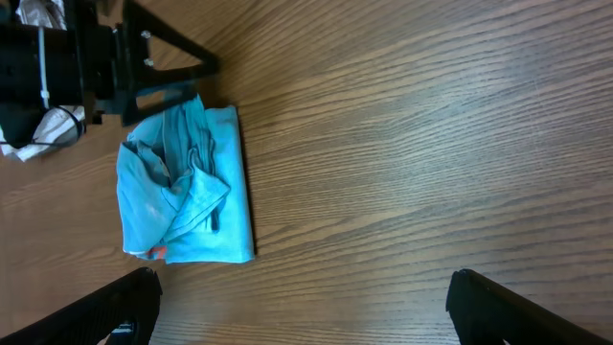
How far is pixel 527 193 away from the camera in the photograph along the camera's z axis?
257 millimetres

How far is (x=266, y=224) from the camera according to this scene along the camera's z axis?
1.263ft

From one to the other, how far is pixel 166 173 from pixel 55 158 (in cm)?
43.8

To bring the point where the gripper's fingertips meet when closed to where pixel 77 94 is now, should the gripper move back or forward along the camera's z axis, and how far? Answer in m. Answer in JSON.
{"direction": "forward", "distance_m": 0.136}

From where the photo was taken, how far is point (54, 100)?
0.228m

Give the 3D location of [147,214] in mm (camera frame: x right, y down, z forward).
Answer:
(-201, 56, 400)

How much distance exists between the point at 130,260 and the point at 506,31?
0.594 meters

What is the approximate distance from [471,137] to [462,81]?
0.051 m

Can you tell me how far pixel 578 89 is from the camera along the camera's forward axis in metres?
0.241

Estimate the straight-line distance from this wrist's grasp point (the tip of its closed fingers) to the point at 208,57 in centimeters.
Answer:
23.5

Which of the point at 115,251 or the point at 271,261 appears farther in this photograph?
the point at 115,251

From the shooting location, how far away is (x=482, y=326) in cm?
8.0

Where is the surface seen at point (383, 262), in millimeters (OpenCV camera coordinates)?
(81, 92, 315)

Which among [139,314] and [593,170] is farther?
[593,170]

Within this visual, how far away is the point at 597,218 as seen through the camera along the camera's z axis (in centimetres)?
23.6

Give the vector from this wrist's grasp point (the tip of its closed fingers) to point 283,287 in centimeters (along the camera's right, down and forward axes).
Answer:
(-2.5, 10.5, 27.9)

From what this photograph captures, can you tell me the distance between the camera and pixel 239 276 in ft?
1.332

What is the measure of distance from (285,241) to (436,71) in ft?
0.801

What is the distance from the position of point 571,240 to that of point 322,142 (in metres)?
0.235

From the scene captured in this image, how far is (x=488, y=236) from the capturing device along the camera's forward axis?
0.887 ft

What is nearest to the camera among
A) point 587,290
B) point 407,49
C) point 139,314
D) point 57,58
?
point 139,314

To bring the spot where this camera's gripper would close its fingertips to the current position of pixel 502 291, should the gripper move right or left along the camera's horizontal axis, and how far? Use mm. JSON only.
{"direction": "right", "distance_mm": 49}

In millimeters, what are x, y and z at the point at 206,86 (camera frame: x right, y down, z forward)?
(-135, -118, 432)

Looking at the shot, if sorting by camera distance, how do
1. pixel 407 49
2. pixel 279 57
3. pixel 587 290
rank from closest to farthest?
pixel 587 290, pixel 407 49, pixel 279 57

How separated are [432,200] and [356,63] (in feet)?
0.525

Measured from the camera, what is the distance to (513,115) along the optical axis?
0.858 feet

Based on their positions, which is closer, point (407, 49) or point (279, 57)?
point (407, 49)
